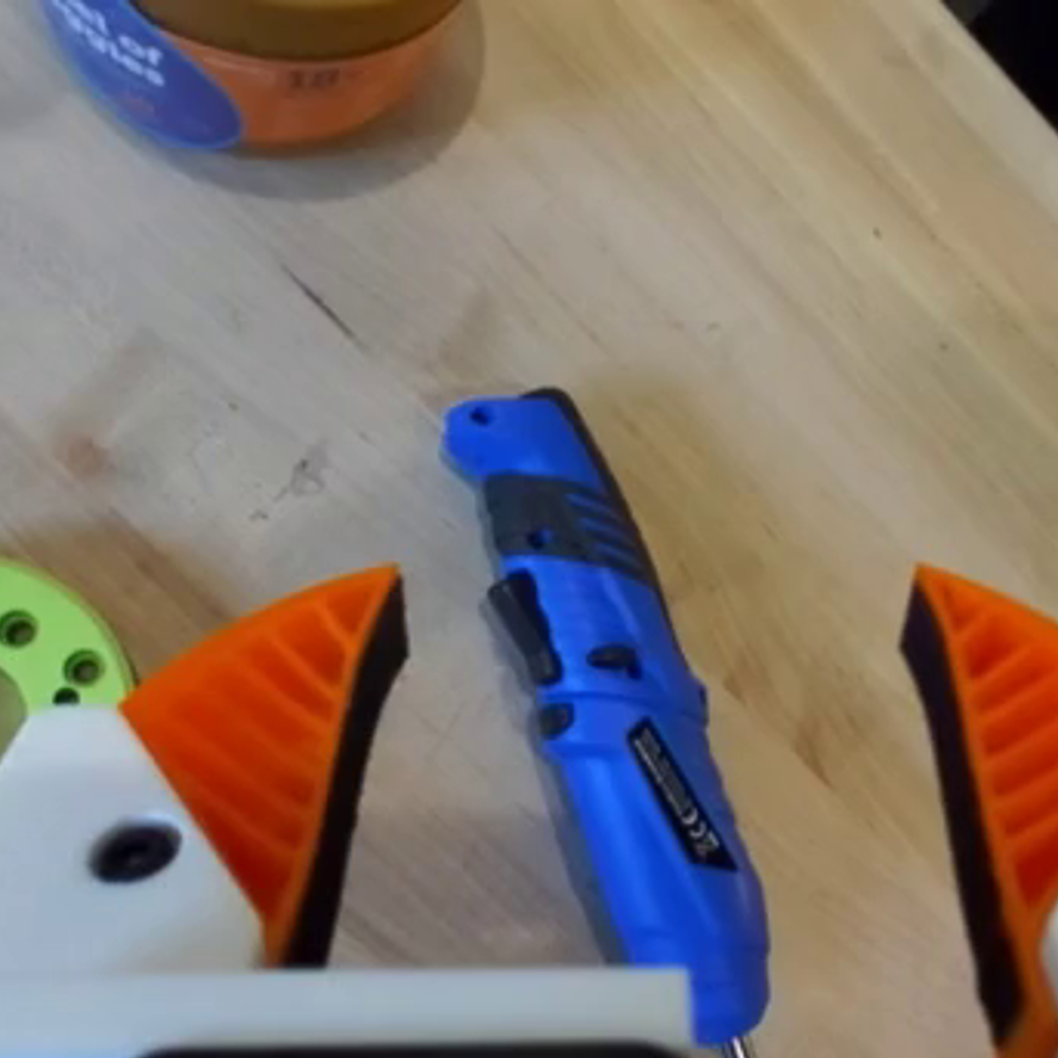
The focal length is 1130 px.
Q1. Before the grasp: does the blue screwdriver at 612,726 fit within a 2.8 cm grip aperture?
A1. No.

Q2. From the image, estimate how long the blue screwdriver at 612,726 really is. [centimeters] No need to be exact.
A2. Roughly 20 cm.

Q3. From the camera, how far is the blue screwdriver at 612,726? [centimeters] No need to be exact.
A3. Roughly 33 cm.

